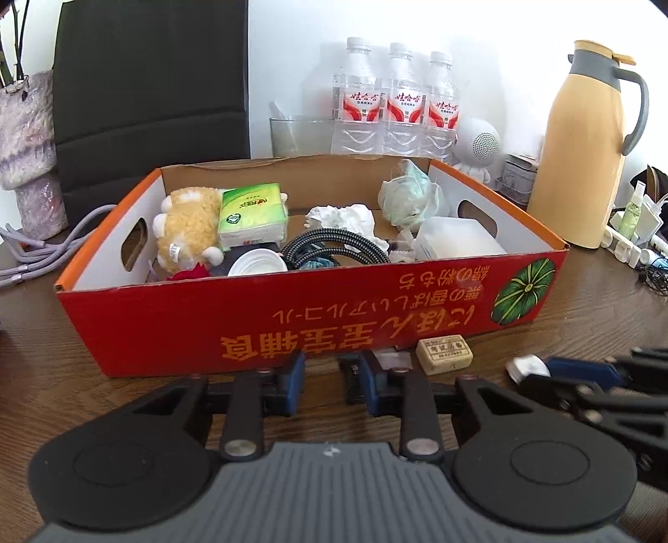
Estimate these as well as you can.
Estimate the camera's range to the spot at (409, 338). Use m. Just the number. 0.184
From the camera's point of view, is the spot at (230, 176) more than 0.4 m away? Nope.
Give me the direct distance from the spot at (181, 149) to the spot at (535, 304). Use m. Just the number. 0.368
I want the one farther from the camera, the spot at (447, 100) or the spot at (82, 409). spot at (447, 100)
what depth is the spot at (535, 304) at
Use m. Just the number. 0.202
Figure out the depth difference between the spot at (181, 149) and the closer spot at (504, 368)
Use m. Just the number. 0.111
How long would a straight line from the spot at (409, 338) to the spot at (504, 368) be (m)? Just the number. 0.071
